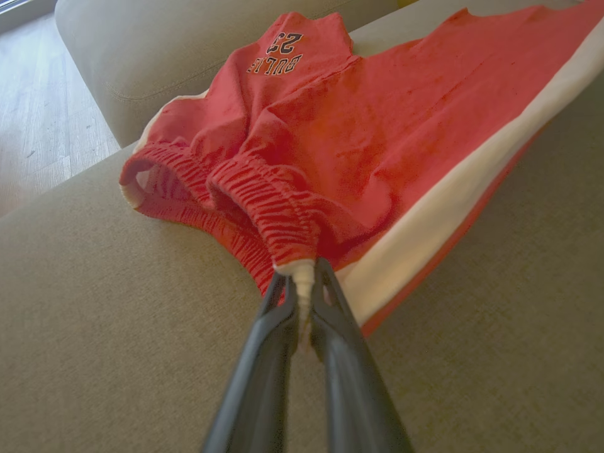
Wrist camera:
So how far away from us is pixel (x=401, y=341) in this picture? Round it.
6 in
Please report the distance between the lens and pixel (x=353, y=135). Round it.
8 in
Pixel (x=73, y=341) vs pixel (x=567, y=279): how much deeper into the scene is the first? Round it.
1 in
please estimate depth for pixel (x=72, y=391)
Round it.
6 in
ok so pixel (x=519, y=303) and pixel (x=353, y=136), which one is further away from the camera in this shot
Pixel (x=353, y=136)
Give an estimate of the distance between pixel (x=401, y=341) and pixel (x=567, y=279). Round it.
3 in
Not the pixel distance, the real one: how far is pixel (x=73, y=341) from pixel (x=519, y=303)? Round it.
9 in
